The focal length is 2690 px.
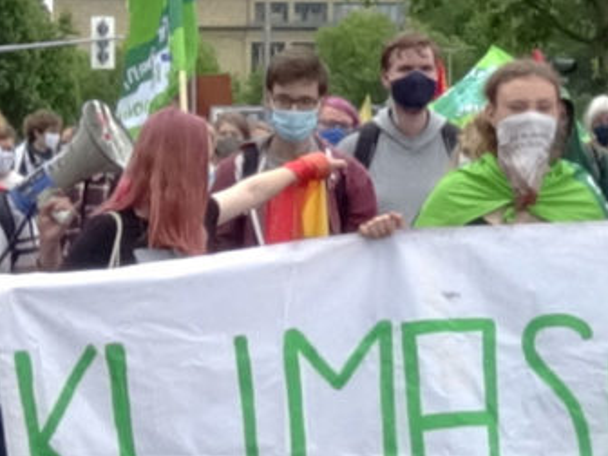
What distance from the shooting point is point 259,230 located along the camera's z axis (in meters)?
7.56

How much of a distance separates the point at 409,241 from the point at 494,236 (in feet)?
0.68

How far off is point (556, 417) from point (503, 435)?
5.3 inches

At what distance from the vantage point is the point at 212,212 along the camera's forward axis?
717cm

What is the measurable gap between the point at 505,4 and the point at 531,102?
114 ft

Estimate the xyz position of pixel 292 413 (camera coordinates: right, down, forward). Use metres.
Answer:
(-0.03, 0.45, 6.50)

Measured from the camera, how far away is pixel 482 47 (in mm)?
53012

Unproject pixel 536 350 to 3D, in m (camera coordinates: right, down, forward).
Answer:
(0.57, 0.30, 6.54)

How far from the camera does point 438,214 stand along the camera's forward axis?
690 centimetres

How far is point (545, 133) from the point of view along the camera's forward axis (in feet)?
22.1

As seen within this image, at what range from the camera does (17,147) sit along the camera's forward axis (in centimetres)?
771

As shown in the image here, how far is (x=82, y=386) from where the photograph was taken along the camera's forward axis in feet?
21.3

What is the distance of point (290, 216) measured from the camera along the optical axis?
763cm

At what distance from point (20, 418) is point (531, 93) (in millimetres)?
1507

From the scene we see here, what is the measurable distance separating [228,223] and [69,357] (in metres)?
1.23

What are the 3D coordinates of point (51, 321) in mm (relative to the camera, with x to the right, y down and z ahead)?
(-607, 225, 6515)

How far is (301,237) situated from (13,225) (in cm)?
86

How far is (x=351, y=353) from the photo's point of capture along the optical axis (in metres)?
6.54
